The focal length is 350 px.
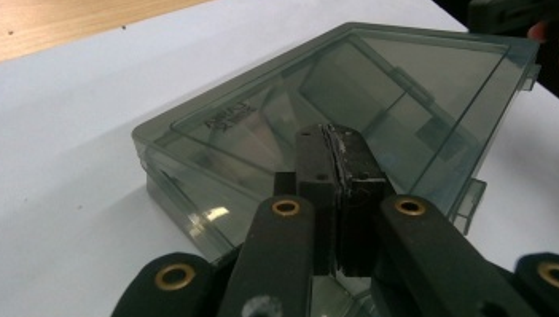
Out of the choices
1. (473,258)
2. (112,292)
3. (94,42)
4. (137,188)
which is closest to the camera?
(473,258)

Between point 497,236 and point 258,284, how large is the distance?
0.912ft

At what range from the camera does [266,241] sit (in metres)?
0.07

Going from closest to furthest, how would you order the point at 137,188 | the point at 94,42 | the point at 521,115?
the point at 137,188, the point at 94,42, the point at 521,115

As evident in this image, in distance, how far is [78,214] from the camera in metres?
0.18

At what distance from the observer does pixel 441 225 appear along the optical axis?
68 millimetres

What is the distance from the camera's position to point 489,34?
239 millimetres

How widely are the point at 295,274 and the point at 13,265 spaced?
16.1 centimetres

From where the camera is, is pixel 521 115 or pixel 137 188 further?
pixel 521 115

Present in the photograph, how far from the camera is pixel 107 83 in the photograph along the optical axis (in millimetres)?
226

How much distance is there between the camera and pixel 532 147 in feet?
1.15

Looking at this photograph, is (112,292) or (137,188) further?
(137,188)

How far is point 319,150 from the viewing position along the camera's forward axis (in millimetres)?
98

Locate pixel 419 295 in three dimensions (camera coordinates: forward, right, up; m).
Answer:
(0.057, 0.023, -0.023)

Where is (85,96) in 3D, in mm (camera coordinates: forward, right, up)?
(215, -120, 38)

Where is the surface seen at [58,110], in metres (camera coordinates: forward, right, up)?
(0.205, -0.130, 0.028)

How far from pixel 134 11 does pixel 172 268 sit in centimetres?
29.8

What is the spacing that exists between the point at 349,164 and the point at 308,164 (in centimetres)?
1.1

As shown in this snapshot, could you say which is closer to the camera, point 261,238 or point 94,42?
point 261,238

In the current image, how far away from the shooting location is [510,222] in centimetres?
28.1

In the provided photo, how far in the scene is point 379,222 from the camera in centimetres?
7.4

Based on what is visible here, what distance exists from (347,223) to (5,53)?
10.62 inches

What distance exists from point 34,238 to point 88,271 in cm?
3.0
